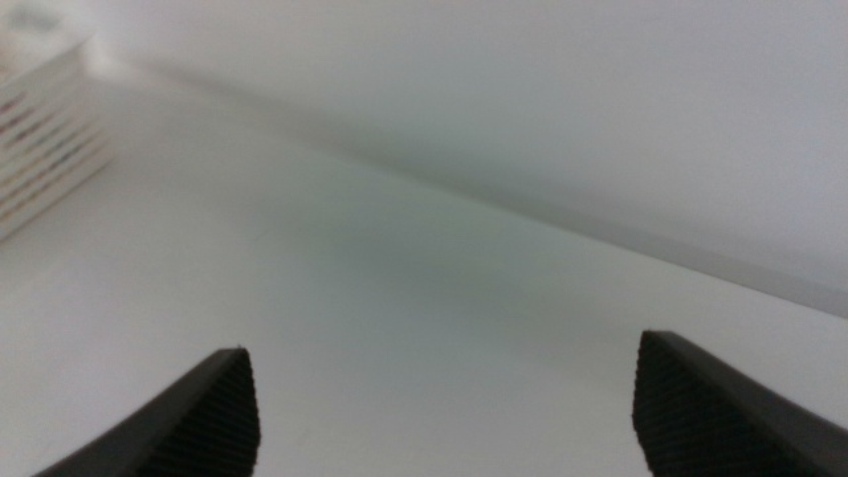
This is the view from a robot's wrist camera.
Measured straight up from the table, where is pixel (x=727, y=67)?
roughly 7.6in
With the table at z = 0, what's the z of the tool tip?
roughly 13.3in
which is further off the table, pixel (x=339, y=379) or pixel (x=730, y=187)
pixel (x=730, y=187)
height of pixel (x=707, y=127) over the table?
roughly 5.3in
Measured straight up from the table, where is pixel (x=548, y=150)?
roughly 2.5in
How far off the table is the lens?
roughly 17.5in
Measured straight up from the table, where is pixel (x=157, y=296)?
roughly 0.0in
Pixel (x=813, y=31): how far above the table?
roughly 9.3in
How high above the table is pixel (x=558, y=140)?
roughly 3.1in
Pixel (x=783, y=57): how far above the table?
roughly 8.3in
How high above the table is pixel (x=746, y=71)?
roughly 7.6in
